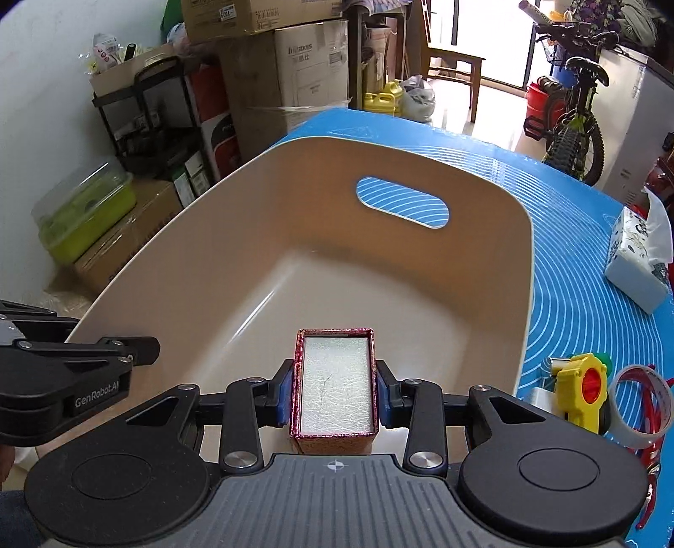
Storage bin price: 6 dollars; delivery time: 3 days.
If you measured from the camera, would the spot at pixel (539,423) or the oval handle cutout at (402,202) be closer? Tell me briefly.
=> The nearer one is the spot at pixel (539,423).
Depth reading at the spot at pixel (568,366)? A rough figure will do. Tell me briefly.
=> Its depth is about 189mm.
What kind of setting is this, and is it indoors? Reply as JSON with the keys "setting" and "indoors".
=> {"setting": "cluttered room with stacked boxes", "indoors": true}
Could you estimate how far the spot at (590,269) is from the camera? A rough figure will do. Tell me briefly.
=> I'd say 302mm.
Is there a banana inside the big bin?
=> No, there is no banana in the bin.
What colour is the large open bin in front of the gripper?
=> The bin is beige.
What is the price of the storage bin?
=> 6 dollars
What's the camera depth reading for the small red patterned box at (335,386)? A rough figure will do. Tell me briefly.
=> Roughly 117mm from the viewpoint.
